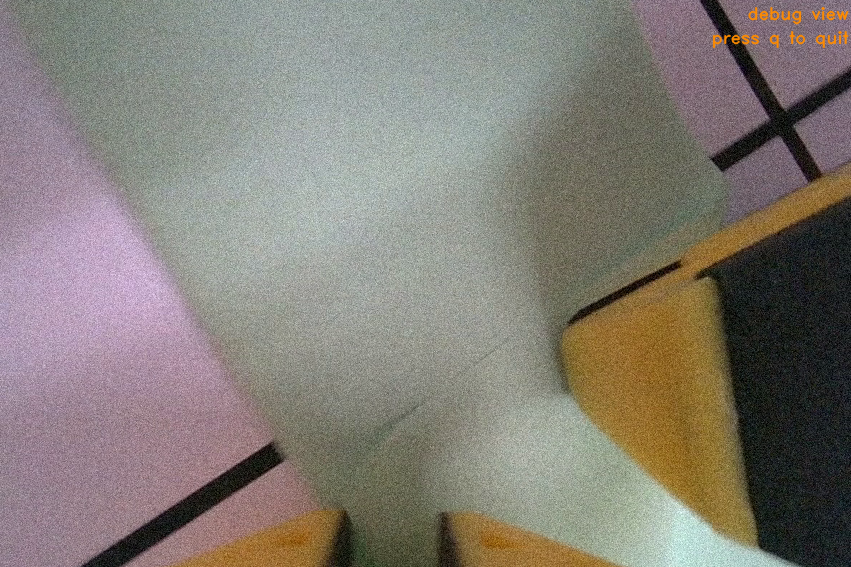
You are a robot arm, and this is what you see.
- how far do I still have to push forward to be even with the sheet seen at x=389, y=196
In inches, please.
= 1.3
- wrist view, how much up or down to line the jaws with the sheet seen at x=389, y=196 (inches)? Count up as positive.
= 1.9
